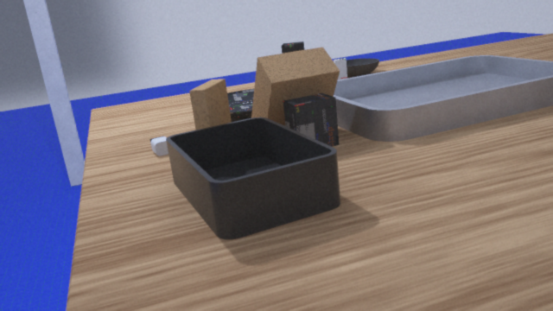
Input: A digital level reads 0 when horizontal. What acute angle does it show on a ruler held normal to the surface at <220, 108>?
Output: ~0°.
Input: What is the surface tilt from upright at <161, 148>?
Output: ~0°.
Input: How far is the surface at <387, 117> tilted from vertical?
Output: ~0°.
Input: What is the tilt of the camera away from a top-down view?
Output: ~72°.
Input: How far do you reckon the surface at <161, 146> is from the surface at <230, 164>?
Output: ~11.8 centimetres.
